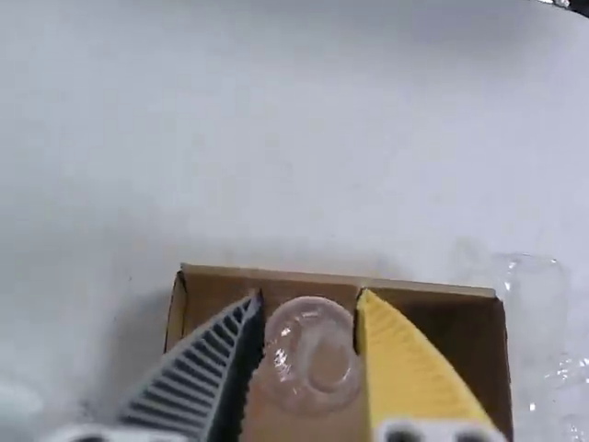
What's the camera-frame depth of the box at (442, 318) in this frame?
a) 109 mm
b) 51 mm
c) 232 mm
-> c)
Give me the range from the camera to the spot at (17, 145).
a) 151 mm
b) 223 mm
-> b)
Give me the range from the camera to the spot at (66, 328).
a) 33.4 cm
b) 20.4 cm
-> b)
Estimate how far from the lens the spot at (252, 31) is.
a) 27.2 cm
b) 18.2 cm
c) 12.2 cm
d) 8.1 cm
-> a)
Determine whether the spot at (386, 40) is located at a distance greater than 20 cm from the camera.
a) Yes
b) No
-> a)
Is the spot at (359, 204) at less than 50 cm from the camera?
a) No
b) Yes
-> b)
